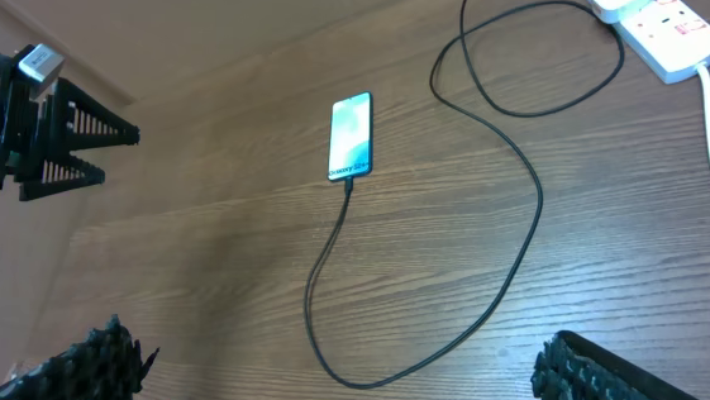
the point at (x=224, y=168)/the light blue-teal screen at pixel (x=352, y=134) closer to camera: The light blue-teal screen at pixel (x=352, y=134)
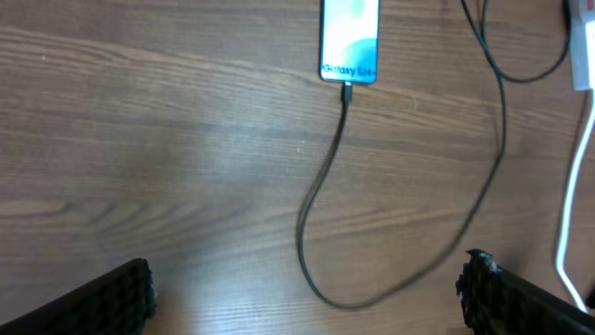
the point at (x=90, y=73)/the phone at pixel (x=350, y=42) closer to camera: The point at (x=90, y=73)
